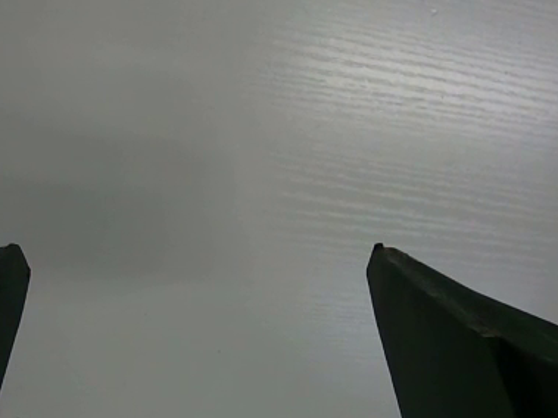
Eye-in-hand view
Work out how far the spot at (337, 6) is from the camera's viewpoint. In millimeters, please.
Approx. 251 millimeters
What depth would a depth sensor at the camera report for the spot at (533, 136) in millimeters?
Approx. 281 millimeters
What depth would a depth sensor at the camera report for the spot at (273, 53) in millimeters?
Approx. 252 millimeters
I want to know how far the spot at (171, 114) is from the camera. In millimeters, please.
Approx. 252 millimeters
